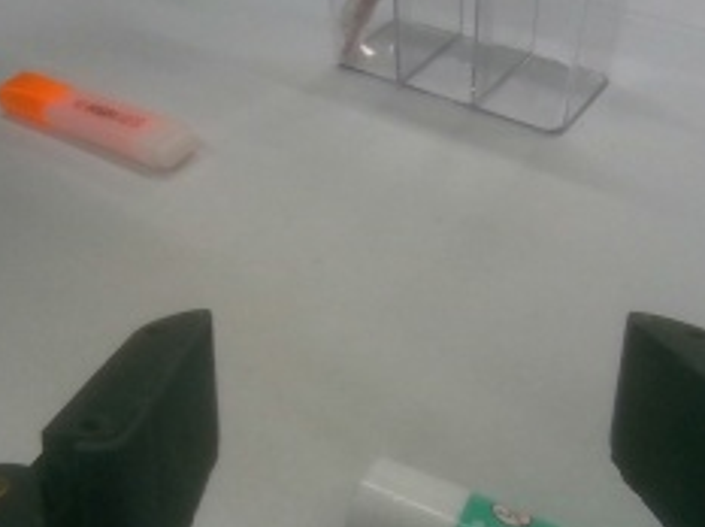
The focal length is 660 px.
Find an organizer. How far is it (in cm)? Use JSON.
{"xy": [470, 22], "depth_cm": 27.6}
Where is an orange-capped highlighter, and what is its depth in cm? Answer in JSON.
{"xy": [137, 134], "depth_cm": 29.1}
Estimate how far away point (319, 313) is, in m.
0.232
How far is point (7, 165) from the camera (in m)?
0.305
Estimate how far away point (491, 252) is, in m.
0.245
